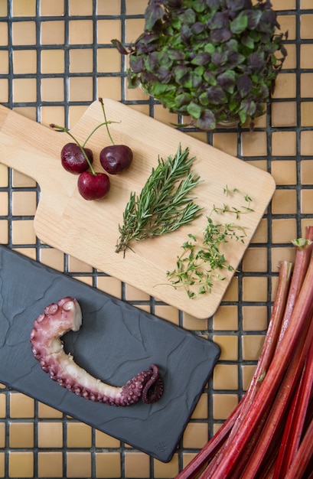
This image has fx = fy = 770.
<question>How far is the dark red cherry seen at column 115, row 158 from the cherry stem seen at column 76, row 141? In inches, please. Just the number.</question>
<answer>1.6</answer>
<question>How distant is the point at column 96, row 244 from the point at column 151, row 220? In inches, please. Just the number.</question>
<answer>1.9</answer>
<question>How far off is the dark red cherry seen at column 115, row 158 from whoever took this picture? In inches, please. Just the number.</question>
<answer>23.6</answer>
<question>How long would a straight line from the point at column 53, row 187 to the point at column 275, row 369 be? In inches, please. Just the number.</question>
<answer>9.1</answer>
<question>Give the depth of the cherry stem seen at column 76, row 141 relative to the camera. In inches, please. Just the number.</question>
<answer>24.3</answer>
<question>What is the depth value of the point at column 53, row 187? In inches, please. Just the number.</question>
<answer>24.7</answer>
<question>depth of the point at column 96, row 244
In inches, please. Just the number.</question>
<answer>24.6</answer>
